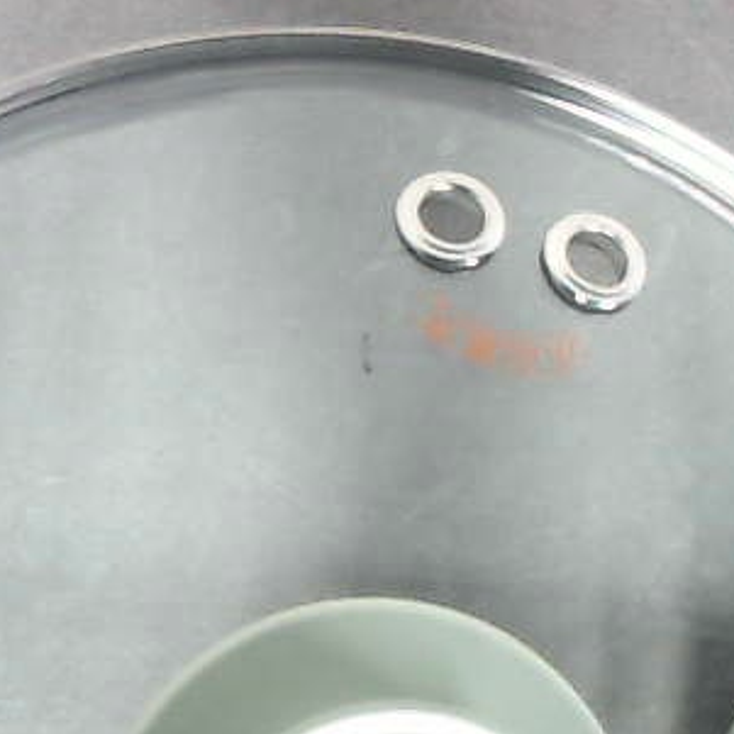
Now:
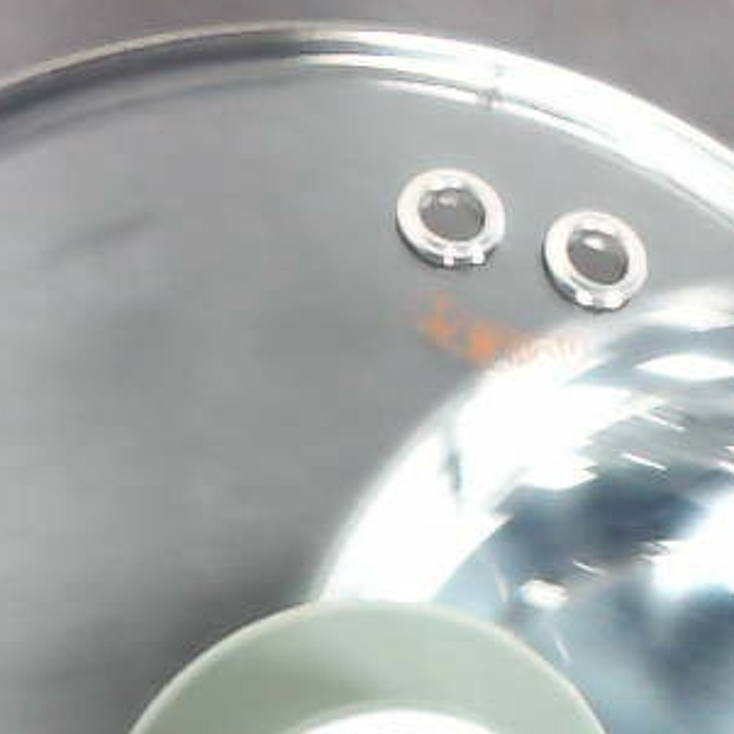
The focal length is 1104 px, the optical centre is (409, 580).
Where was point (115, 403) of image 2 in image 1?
[628, 443]
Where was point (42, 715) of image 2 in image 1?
hidden
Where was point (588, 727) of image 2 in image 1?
moved
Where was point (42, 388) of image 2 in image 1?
[568, 412]
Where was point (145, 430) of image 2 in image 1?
[647, 475]
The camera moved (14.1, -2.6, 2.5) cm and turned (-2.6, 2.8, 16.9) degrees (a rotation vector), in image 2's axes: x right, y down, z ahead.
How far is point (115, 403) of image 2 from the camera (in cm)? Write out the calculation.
Match in image 1: (628, 443)
Lens distortion: small
With the camera's turn undone = (628, 443) rotated by (2.6, -2.8, -16.9) degrees = (518, 344)
Disparity in x = 518 - 115 = 403 px
Pixels from centre = 518 - 409 = 109 px
Depth = (focal length × move right - pixels from centre × move ahead) / disparity = (1104 × 14.1 - 109 × 2.5) / 403 = (15566.4 - 272.5) / 403 = 15293.9 / 403 = 38.0 cm
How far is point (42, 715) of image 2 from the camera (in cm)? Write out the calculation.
Match in image 1: hidden, so can't triangulate
Depth by eye ≈ 36.9 cm
